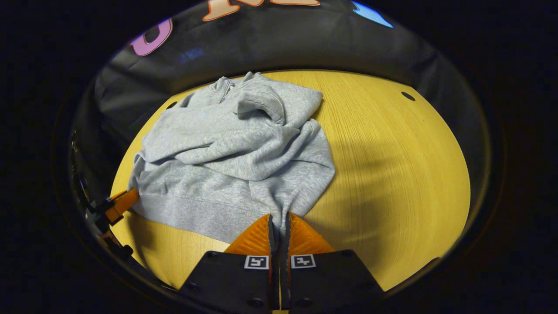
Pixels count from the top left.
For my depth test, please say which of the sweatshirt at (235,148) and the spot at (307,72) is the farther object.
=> The spot at (307,72)
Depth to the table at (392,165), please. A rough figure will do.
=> 16 centimeters
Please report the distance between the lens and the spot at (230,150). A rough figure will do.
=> 15 centimeters
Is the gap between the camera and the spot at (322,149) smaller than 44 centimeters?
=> Yes
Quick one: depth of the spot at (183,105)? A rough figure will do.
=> 31 centimeters
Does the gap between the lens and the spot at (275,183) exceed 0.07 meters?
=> Yes
